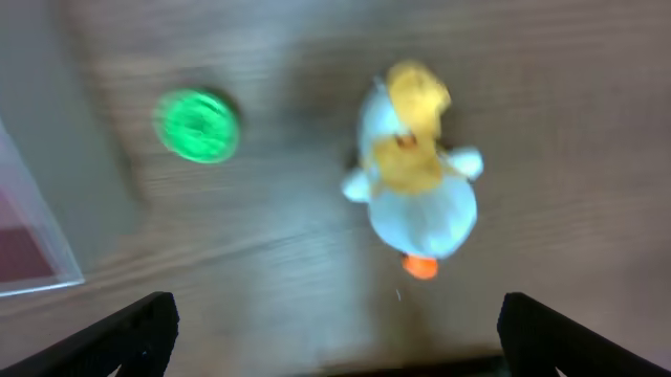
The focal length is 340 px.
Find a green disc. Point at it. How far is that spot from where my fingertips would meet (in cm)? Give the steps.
Where the fingertips would meet: at (331, 311), depth ≈ 9.5 cm
Green disc: at (196, 120), depth ≈ 23.6 cm
Forward = object depth − fingertip depth = 23.6 − 9.5 = 14.1 cm
Right of the fingertips ≈ -9.4 cm
Down from the fingertips ≈ -8.1 cm
Straight-line distance = √(forward² + right² + down²) = √(14.1² + (-9.4)² + (-8.1)²) = 18.8 cm
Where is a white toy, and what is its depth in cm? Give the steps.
Location: (411, 178)
Edge pixels: (364, 104), (469, 231)
Size in pixels = √((469 − 364)² + (231 − 104)²) = 165 px
Actual size ≈ 11.5 cm
Depth = focal length × actual size / size in pixels = 340 × 11.5 / 165 = 23.7 cm
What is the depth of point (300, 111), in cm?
25.9
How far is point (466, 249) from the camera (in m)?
0.324
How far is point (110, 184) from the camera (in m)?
0.278
